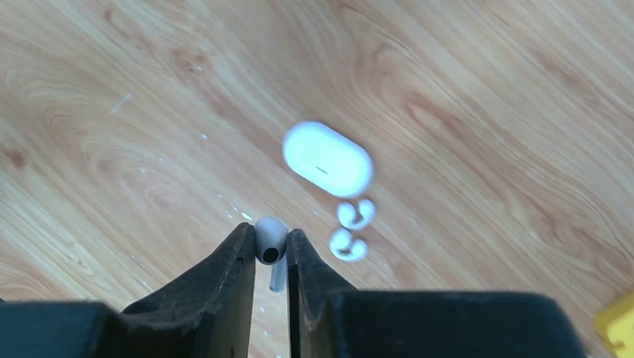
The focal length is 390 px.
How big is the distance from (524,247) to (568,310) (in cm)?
6.2

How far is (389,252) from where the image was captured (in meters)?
0.309

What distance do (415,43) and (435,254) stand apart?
15.8 cm

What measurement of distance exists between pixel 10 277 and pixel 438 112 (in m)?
0.383

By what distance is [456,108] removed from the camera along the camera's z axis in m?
0.291

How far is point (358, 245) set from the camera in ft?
0.999

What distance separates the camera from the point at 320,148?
10.76 inches

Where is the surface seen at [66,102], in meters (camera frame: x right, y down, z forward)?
(-0.200, -0.061, 0.296)

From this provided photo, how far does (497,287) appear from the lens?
1.020 feet

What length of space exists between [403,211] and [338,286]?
22.3 centimetres

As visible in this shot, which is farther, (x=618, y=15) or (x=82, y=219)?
(x=82, y=219)

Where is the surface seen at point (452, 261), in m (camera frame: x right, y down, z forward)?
(0.103, 0.064, 0.308)

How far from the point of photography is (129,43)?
0.946 ft

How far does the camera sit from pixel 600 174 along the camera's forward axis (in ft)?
0.969

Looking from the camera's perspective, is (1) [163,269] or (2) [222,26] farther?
(1) [163,269]

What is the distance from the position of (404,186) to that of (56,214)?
0.938ft

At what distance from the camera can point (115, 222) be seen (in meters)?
0.311

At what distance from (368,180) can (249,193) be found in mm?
92

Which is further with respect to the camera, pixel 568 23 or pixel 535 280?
pixel 535 280

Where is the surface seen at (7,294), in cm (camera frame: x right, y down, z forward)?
(-27.5, 10.3, 32.3)

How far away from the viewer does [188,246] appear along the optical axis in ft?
1.024
